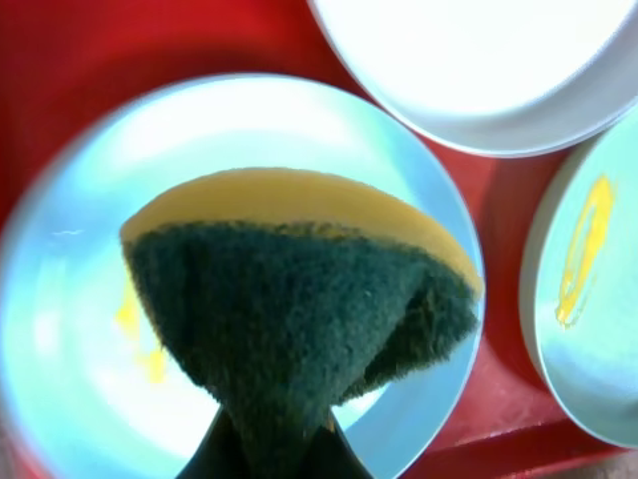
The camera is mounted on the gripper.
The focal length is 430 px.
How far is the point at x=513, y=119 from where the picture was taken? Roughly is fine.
20 cm from the camera.

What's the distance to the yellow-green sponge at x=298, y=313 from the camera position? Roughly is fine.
It's roughly 7 cm from the lens.

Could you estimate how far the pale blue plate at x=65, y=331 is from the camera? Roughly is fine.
The camera is 15 cm from the pale blue plate at x=65, y=331.

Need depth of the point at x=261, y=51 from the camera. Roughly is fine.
17 cm or so.

